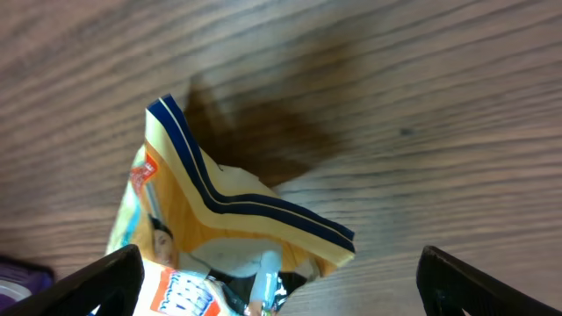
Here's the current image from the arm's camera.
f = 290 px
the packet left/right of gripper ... Left
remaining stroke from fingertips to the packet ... 2.5 centimeters
